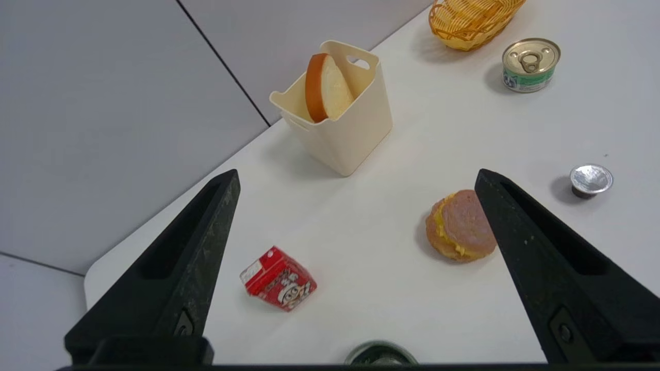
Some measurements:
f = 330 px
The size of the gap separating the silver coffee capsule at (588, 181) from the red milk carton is 295 millimetres.
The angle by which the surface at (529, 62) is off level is 3°.
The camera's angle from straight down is 36°.
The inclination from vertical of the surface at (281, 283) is 3°.
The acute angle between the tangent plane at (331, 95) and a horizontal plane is 76°.
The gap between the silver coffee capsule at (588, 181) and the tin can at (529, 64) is 132 millimetres.
